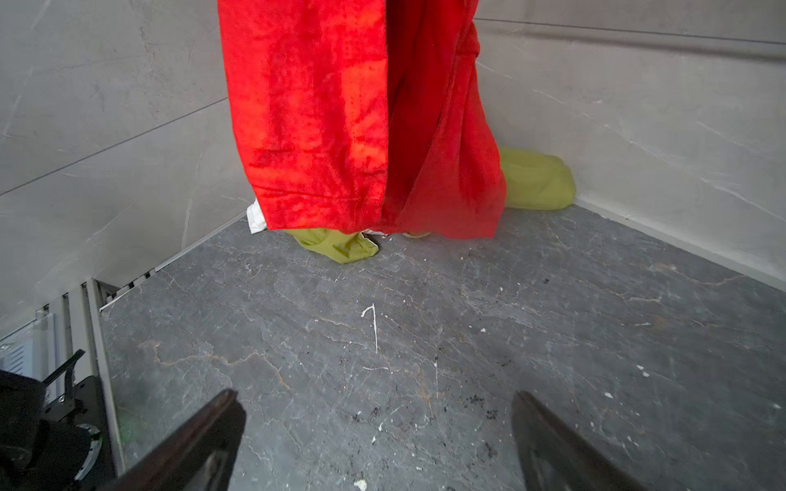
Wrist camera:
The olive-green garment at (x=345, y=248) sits three hundred sixty-five millimetres from the gripper's fingertips.
